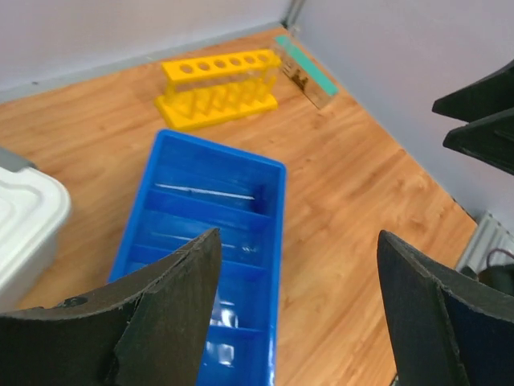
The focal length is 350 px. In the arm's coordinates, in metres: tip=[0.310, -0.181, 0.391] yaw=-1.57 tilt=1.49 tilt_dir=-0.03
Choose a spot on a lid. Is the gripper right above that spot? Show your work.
Lid: pixel (13, 204)
Where the gripper would land: (189, 362)
Offset right in the image ≈ -0.191 m
Offset up in the image ≈ 0.094 m
Image right, in the arm's axes = (cos(yaw), sin(yaw)) = (cos(-1.57), sin(-1.57)) = (0.001, -1.000)
Image up, in the arm's axes = (-sin(yaw), cos(yaw)) = (1.000, 0.001)
Move = offset right · image right + offset up · image up = -0.191 · (0.001, -1.000) + 0.094 · (1.000, 0.001) = (0.094, 0.191) m
Goal = tip + move = (0.310, -0.181) + (0.094, 0.191) = (0.404, 0.010) m
Distance to move = √(0.094² + 0.191²) = 0.213 m
Lined up (within 0.02 m)? 0.213 ≥ 0.02, so no
